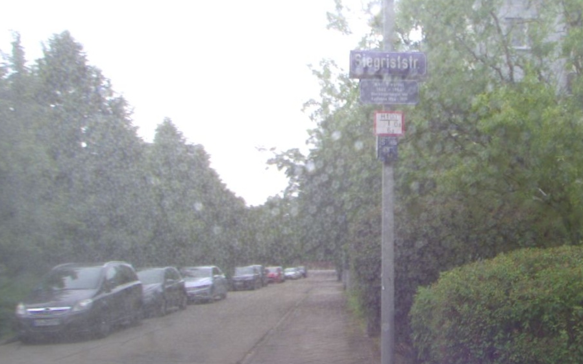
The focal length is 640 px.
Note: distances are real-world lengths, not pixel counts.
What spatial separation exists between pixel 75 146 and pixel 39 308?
561 inches

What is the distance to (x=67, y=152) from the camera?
26.2 meters

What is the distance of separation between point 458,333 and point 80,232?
2319 cm

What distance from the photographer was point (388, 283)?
5.97m

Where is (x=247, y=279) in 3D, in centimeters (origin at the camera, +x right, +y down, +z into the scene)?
(-261, 565, 3834)

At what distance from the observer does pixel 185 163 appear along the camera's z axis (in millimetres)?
42108

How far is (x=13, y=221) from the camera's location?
18026 mm

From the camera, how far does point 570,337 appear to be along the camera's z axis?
122 inches

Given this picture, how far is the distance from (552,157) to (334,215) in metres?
14.8

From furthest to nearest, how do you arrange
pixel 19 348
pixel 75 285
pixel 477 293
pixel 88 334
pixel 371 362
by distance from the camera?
pixel 75 285 > pixel 88 334 > pixel 19 348 > pixel 371 362 > pixel 477 293

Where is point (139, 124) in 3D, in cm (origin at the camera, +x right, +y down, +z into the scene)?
(-613, -215, 2749)

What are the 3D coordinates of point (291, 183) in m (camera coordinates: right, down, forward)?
(0.03, 0.06, 22.95)

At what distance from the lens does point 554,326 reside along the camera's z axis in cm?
322

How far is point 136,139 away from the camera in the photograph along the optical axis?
27.7 m

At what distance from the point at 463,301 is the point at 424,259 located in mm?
2259

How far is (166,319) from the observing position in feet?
58.7

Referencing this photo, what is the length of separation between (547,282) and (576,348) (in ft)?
1.35

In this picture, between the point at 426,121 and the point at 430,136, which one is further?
the point at 430,136

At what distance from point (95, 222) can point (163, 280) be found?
738 cm

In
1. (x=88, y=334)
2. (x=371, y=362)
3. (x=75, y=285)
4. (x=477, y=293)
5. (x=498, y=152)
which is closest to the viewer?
(x=477, y=293)

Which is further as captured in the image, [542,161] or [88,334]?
[88,334]

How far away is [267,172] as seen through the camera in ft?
74.7

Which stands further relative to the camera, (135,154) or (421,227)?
(135,154)
